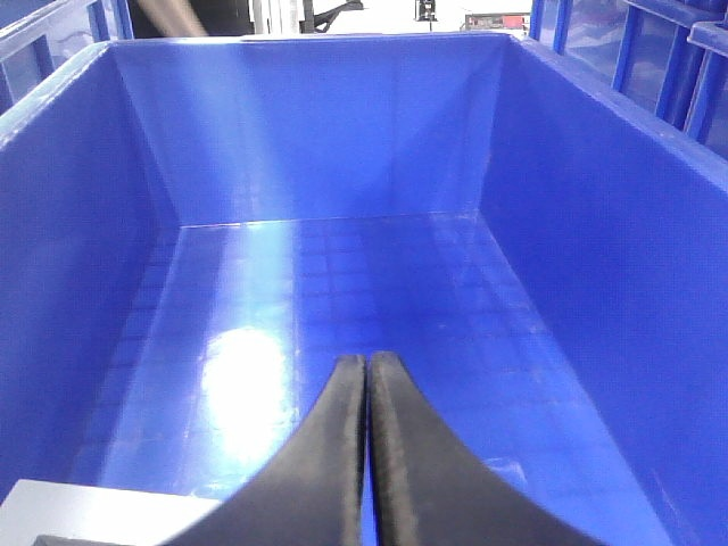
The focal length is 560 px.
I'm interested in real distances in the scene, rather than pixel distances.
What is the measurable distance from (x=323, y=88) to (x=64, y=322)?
27.6 cm

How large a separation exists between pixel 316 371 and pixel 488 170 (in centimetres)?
26.8

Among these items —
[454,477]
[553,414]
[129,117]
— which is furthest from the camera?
[129,117]

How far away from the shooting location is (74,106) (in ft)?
1.225

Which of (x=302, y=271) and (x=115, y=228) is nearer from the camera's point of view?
(x=115, y=228)

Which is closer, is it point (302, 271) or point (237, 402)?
point (237, 402)

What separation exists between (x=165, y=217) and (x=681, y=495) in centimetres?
45.4

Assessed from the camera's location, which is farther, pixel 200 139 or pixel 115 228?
pixel 200 139

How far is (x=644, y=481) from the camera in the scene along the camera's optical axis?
1.009 feet

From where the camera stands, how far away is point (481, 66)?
49.0 centimetres

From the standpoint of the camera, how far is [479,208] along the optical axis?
1.857ft

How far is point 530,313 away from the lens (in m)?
0.436

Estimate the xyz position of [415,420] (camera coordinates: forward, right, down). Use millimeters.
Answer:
(88, 8, 26)

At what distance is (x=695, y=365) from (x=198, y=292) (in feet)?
1.151

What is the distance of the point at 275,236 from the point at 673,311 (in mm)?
349

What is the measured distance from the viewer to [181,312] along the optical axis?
44.3cm

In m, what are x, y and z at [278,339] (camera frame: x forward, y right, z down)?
(0.415, -0.062, 0.063)

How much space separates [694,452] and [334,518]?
26.5cm

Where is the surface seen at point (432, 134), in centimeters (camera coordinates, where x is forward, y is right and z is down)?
(52.0, 6.5, -11.1)

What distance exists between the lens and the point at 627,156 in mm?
309

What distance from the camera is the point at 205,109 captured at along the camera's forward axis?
0.485 metres

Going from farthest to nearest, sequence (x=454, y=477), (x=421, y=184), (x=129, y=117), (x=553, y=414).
1. (x=421, y=184)
2. (x=129, y=117)
3. (x=553, y=414)
4. (x=454, y=477)

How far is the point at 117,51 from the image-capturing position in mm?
453
